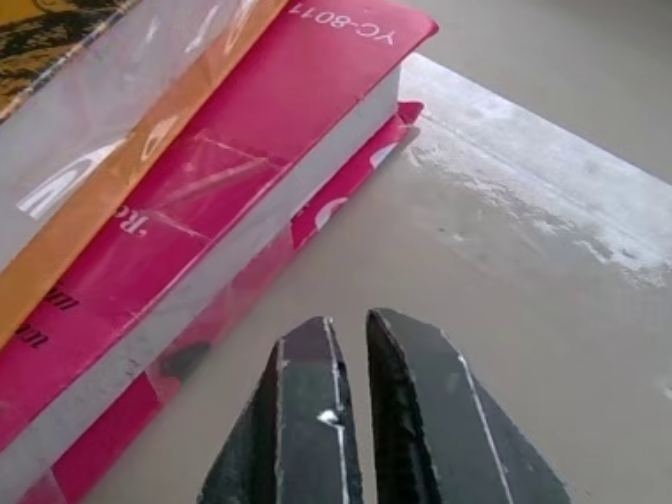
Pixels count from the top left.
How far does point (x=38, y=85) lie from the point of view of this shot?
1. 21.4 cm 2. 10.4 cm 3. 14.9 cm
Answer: 2
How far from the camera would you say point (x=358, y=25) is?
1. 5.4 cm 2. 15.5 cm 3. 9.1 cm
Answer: 2
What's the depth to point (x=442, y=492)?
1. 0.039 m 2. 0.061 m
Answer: 2
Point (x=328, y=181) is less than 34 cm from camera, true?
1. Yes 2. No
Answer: 1
